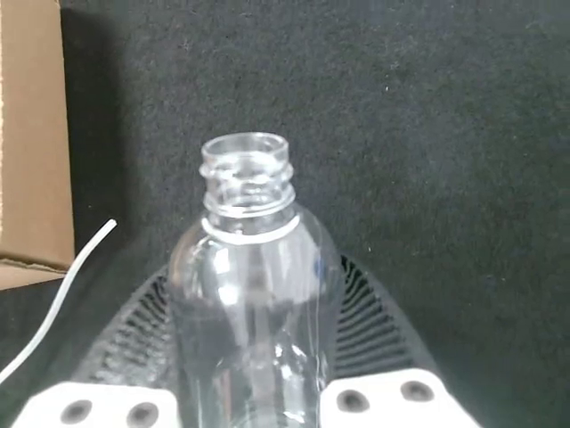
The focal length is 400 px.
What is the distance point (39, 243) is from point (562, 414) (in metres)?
0.212

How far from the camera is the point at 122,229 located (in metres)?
0.183

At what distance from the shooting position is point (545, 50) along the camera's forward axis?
18.8 centimetres

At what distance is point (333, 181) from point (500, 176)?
0.072m

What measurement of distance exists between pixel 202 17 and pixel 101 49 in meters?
0.055

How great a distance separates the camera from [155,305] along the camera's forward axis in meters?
0.107

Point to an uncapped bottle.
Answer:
(254, 285)

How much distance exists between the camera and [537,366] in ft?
0.516

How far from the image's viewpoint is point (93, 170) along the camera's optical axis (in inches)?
7.56

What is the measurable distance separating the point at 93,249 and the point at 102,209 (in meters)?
0.018

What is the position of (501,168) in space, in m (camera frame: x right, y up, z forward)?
(0.098, 0.018, 0.178)

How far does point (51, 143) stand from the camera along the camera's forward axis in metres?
0.178

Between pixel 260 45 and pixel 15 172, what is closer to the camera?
pixel 15 172

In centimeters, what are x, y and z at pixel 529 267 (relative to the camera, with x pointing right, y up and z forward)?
(10.3, -2.4, 16.7)

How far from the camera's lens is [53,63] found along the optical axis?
19.1 cm

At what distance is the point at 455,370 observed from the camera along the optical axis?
15.9cm
